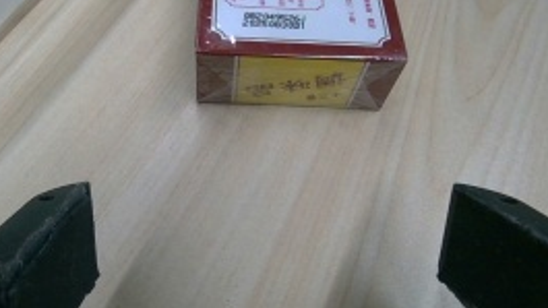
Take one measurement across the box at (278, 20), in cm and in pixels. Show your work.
Physical size ≈ 5.7 cm
Opposite edges: (199, 20), (398, 20)
Apparent size = 398 − 199 = 199 px
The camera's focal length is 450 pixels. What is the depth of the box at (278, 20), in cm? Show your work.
Distance = focal length × physical size ÷ apparent size = 450 × 5.7 ÷ 199 = 12.9 cm
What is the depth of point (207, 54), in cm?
12.4
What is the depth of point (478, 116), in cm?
14.5
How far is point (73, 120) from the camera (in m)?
0.137
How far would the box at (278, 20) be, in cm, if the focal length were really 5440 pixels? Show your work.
Distance = focal length × physical size ÷ apparent size = 5440 × 5.7 ÷ 199 = 155.8 cm
